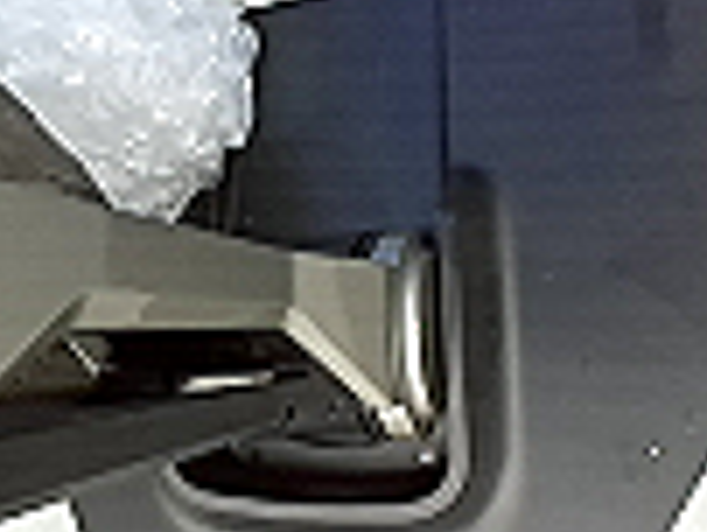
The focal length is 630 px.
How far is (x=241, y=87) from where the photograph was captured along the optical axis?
0.443 meters

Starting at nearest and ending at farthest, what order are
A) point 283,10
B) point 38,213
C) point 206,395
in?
point 38,213
point 206,395
point 283,10

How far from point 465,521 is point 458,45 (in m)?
0.297

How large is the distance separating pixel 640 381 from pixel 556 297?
0.070 metres

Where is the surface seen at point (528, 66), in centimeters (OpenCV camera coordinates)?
(11.2, -12.7, 40.3)

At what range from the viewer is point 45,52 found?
12.09 inches

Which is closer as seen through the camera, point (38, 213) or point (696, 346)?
point (38, 213)

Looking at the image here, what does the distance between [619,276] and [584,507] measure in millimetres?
141

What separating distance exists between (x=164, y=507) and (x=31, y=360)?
32.8 centimetres

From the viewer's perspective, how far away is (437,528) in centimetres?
36.5

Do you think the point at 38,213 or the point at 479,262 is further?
the point at 479,262

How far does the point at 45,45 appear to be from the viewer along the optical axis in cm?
30.7

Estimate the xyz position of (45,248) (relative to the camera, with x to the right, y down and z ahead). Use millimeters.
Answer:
(-73, -4, 154)

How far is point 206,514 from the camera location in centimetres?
44.4

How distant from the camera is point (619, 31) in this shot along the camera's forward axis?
390 mm

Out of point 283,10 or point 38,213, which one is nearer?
point 38,213

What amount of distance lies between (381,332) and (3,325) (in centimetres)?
19.7

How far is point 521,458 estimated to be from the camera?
1.168ft

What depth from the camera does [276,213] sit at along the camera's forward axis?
49.2 centimetres

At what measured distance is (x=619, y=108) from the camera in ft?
1.274

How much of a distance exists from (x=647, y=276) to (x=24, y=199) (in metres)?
0.347

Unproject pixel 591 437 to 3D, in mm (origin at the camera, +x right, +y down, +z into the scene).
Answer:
(135, 98, 352)

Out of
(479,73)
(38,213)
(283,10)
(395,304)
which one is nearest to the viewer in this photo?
(38,213)
